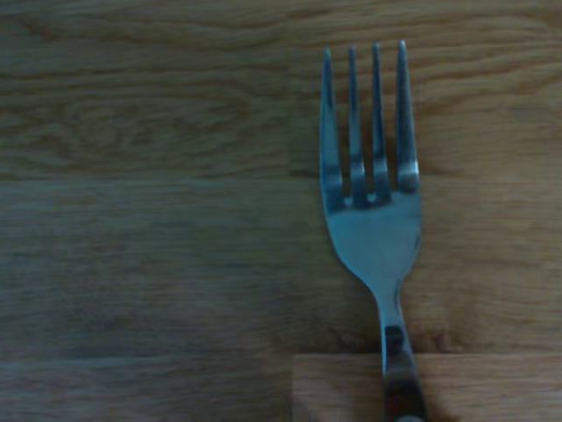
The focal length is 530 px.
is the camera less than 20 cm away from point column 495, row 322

yes

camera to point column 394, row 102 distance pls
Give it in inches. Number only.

6.2

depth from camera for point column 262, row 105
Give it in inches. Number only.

6.3

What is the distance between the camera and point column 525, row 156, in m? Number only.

0.155

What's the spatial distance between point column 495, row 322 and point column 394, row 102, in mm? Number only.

69

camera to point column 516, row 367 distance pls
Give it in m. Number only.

0.147

